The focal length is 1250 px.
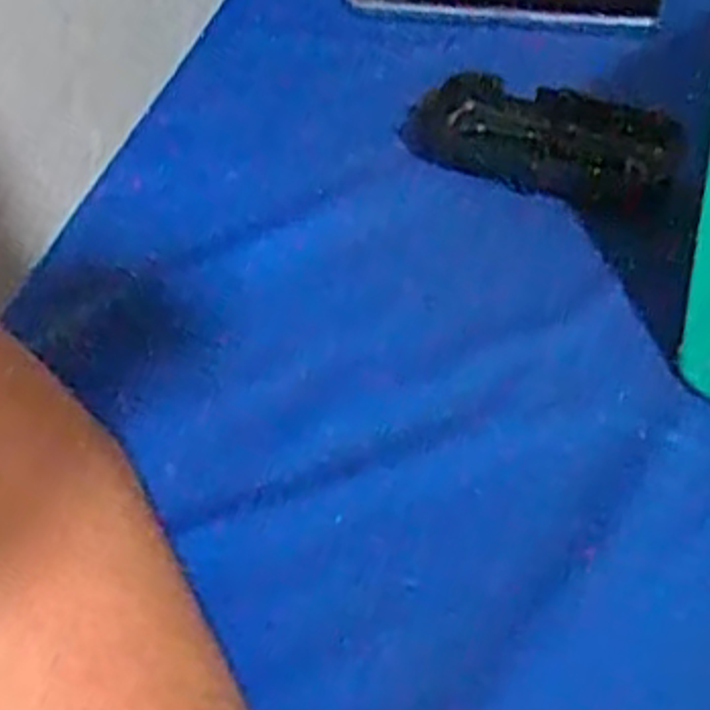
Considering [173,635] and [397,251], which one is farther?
[397,251]

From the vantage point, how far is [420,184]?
0.55 meters

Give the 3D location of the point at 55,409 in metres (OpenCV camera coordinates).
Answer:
(-0.084, 0.015, 0.359)

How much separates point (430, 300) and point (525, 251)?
0.04 metres

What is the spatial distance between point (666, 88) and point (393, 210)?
146 mm

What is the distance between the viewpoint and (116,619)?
315 millimetres

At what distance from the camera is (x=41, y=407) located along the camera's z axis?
14.02 inches

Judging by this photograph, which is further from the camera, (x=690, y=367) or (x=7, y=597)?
(x=690, y=367)

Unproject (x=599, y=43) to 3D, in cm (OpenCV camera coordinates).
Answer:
(12.2, -15.5, 61.4)

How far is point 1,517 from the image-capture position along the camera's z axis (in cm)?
32.8

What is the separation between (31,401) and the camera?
1.165 ft

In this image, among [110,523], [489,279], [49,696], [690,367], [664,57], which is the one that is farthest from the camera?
[664,57]

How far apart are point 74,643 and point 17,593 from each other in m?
0.02

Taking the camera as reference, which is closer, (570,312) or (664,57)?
(570,312)

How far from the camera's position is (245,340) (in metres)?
0.53

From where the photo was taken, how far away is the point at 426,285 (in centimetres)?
52.5

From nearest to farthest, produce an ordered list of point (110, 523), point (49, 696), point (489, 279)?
point (49, 696) → point (110, 523) → point (489, 279)

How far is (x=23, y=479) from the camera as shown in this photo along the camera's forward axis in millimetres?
338

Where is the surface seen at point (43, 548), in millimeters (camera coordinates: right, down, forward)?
(-79, 49, 325)

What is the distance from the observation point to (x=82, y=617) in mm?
313

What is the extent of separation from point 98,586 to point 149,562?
0.02m

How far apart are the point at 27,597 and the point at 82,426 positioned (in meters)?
0.06
